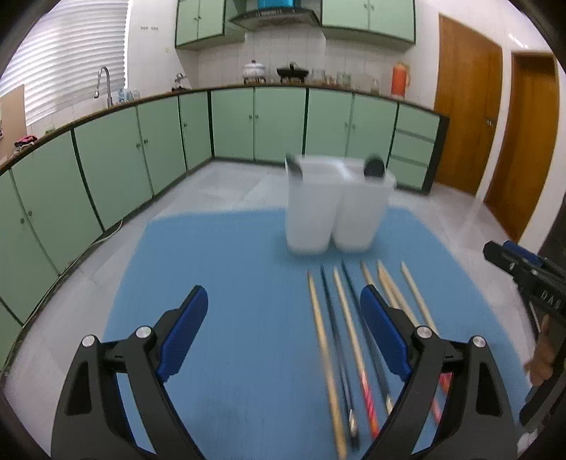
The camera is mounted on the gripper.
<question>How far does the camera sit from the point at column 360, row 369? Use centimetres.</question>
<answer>17.9</answer>
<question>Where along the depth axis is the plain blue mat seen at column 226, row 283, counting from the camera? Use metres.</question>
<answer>0.271</answer>
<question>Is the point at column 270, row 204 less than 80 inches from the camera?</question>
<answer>yes</answer>
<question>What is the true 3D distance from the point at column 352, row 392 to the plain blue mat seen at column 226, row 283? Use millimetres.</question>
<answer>200</answer>
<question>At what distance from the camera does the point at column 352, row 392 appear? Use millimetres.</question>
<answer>162</answer>
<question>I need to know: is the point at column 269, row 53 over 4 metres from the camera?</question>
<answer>no</answer>
